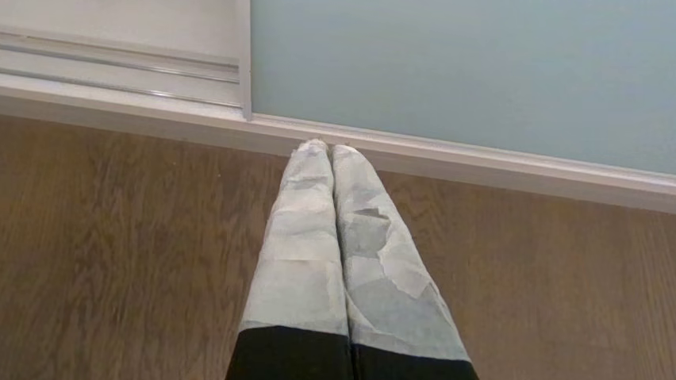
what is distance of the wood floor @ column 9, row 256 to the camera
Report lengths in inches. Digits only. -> 24.8
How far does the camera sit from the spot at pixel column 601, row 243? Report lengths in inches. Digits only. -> 30.4
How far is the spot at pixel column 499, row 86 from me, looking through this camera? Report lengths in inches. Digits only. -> 23.2
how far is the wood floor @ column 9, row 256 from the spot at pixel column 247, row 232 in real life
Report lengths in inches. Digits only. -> 12.5
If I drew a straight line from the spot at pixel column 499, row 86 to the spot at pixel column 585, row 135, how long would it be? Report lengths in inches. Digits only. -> 5.9
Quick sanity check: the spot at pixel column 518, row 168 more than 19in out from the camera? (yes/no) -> yes
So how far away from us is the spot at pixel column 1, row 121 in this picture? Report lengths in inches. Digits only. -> 27.5
